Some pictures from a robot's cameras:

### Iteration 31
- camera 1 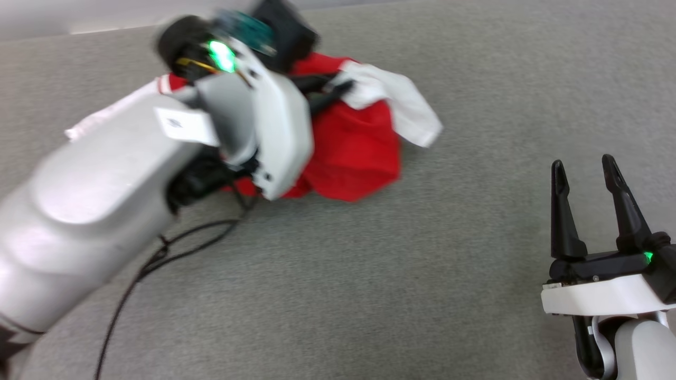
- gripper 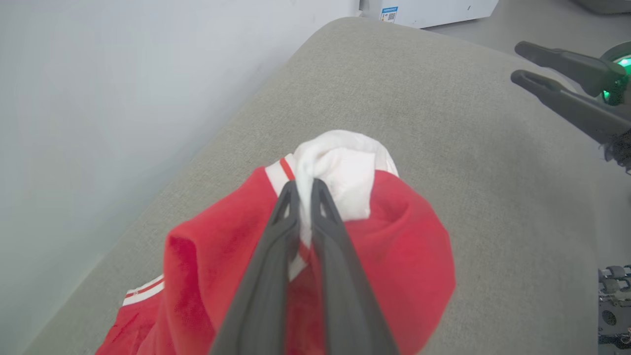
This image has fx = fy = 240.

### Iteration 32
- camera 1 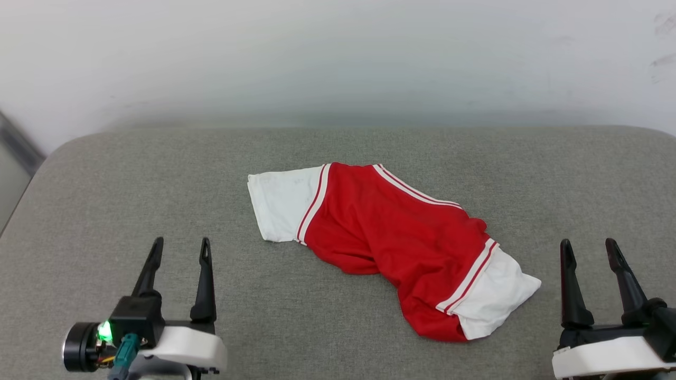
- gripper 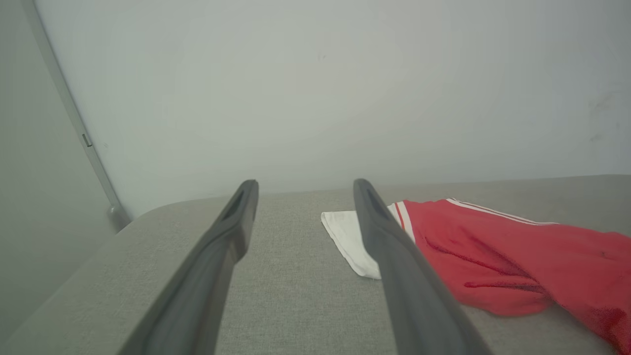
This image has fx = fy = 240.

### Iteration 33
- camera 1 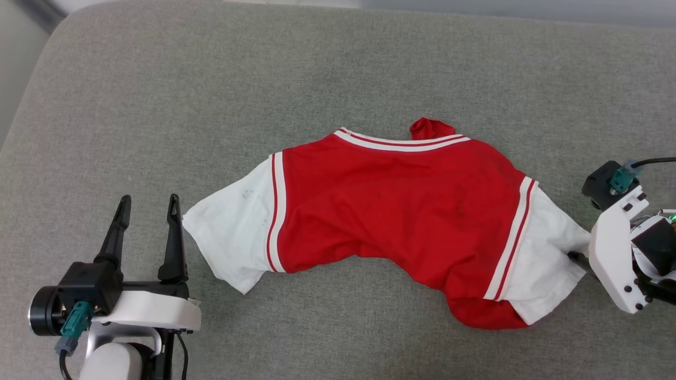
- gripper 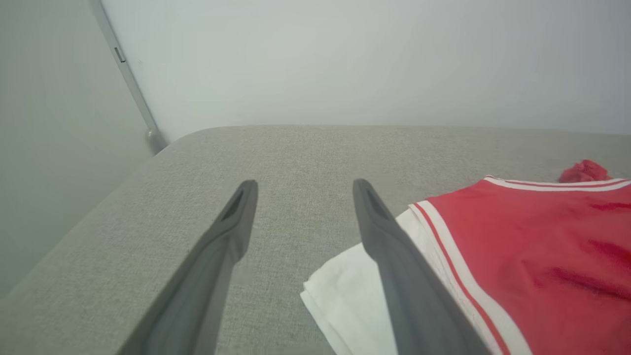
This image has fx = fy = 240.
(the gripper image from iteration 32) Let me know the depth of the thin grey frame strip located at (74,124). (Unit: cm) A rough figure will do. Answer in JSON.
{"answer_cm": 61}
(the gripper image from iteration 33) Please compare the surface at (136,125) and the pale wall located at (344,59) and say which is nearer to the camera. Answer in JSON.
{"answer": "pale wall located at (344,59)"}
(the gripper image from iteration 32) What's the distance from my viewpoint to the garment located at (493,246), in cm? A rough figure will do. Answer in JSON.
{"answer_cm": 25}
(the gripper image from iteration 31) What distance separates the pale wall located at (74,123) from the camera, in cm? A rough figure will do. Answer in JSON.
{"answer_cm": 32}
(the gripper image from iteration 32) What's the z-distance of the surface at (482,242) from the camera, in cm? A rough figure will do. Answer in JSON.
{"answer_cm": 27}
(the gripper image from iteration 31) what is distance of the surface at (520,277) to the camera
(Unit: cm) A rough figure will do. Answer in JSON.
{"answer_cm": 24}
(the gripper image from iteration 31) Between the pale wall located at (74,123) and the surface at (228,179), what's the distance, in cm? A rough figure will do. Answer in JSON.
{"answer_cm": 24}
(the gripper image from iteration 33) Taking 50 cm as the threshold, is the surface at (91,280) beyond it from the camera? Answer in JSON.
{"answer": false}
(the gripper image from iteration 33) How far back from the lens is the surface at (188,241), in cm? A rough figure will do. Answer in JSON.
{"answer_cm": 22}
